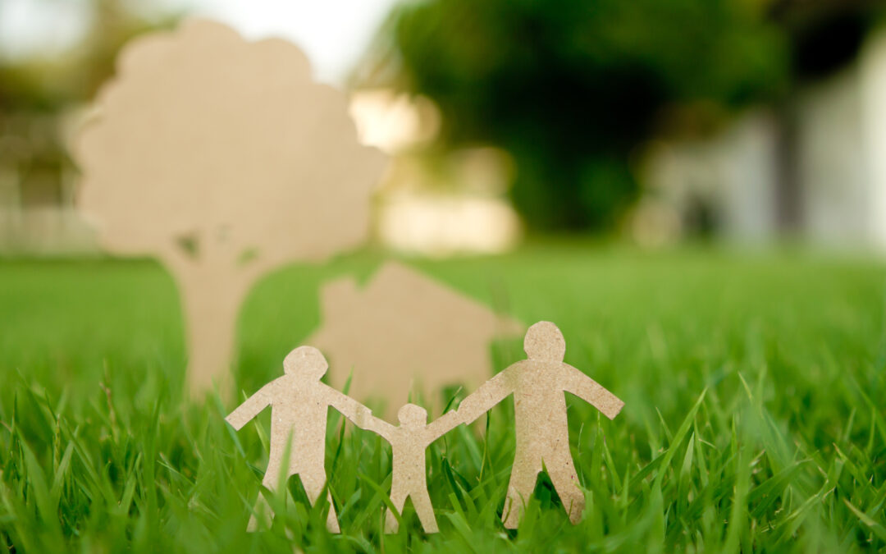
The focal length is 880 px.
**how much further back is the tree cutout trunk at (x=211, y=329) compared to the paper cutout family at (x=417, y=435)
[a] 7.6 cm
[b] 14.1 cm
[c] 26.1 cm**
[b]

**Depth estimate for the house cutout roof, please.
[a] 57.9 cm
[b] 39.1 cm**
[b]

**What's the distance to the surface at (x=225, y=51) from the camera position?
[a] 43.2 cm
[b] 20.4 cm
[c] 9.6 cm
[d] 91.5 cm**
[a]

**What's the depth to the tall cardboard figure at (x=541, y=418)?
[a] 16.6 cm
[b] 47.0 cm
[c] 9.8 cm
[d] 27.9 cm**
[d]

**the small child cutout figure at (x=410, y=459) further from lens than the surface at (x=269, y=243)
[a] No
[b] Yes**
[a]

